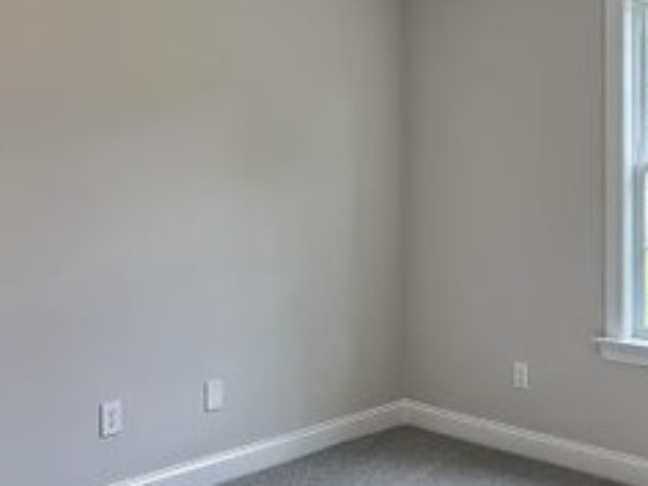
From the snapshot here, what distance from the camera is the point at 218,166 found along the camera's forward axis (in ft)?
11.8

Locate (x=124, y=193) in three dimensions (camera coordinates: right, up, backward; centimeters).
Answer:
(-77, 20, -328)

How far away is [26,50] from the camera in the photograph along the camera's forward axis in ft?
9.72

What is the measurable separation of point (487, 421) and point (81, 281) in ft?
6.79

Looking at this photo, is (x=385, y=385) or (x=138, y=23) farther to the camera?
(x=385, y=385)

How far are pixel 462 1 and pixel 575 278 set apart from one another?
4.83 feet

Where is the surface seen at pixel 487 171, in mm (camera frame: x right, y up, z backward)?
(805, 356, -4001)

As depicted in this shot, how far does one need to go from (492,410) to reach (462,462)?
35 centimetres

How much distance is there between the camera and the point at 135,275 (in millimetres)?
3338

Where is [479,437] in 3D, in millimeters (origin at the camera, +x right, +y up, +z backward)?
(769, -942, -4117)

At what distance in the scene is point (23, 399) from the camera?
9.98 ft

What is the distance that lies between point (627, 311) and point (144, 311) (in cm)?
202

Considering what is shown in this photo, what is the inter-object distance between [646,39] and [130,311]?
2.42 m

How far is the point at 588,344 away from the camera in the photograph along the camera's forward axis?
3674 millimetres

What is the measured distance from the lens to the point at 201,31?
3.48 metres

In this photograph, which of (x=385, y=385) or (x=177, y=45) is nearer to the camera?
(x=177, y=45)

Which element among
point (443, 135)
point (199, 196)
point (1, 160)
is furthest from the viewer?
point (443, 135)

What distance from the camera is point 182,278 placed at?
3.50 m

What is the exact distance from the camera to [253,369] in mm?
3784

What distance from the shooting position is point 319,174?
4006 mm

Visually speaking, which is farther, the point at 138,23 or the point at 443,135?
the point at 443,135

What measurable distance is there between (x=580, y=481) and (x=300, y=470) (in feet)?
3.98

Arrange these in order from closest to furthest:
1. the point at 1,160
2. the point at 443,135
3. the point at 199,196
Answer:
the point at 1,160 < the point at 199,196 < the point at 443,135
